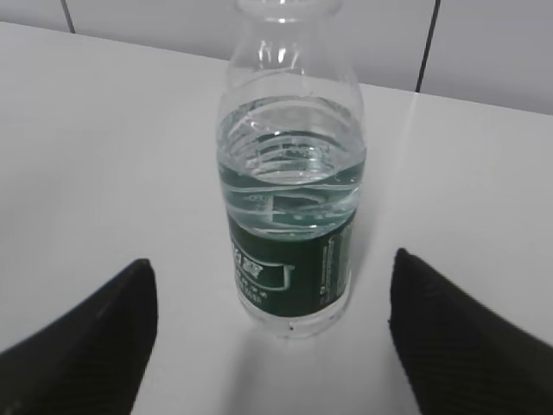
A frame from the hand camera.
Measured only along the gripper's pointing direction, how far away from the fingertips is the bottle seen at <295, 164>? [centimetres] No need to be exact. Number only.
4
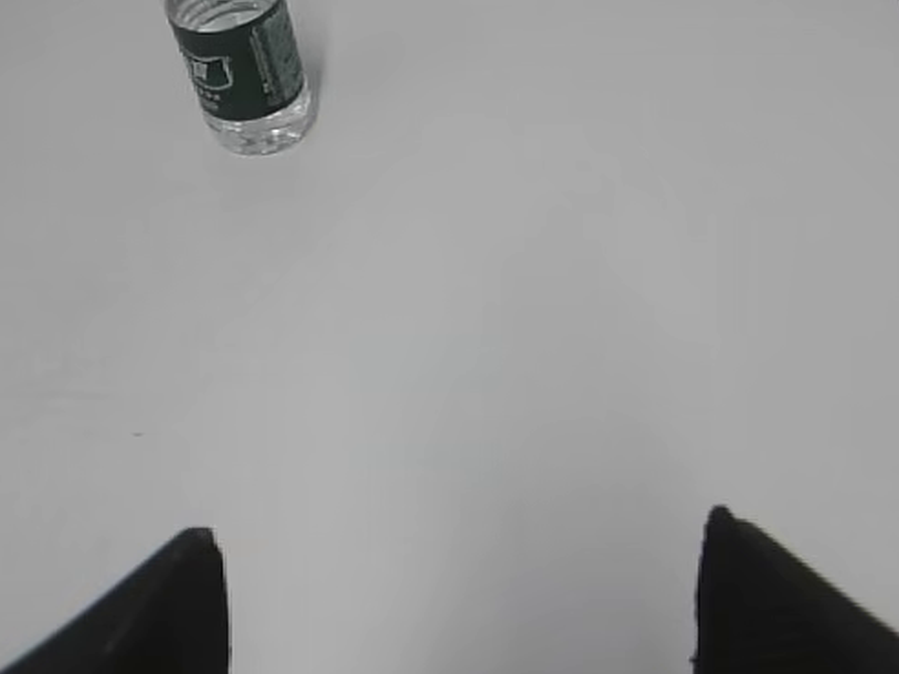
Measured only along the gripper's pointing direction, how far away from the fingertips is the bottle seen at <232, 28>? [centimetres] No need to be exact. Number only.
37
